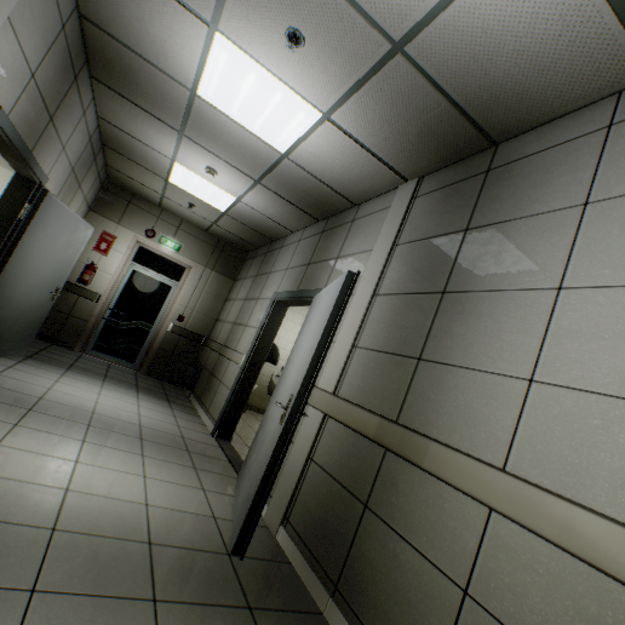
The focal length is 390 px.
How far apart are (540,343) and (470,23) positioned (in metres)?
1.73

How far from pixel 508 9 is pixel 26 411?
15.3 feet

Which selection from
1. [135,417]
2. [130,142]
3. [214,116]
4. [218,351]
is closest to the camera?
[214,116]

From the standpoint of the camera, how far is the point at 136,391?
6347mm

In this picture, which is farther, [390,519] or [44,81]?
[44,81]

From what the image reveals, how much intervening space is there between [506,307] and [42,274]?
5495mm

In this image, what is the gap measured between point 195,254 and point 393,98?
669 centimetres

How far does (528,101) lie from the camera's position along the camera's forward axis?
90.8 inches

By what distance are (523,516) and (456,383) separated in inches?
30.7

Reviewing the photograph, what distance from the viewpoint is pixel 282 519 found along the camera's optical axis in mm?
3048

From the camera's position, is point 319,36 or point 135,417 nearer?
point 319,36

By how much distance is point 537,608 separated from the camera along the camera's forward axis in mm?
1357

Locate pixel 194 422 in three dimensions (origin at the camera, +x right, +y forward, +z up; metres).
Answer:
(-1.71, 5.82, -1.62)

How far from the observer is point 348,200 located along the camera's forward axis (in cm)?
456

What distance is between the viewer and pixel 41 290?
5.36m

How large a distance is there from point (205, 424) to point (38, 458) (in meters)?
3.14

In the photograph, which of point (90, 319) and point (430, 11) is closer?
point (430, 11)

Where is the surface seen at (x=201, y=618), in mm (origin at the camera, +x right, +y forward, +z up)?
(-521, 1868, -1460)

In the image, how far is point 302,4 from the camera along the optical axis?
2.40 metres

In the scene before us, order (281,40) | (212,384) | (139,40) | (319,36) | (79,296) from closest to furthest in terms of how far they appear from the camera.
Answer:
(319,36) → (281,40) → (139,40) → (212,384) → (79,296)

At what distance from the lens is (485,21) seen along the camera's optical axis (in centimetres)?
200

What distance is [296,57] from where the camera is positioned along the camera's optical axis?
9.27ft

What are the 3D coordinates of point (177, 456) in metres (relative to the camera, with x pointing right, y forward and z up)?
(-1.36, 4.05, -1.47)
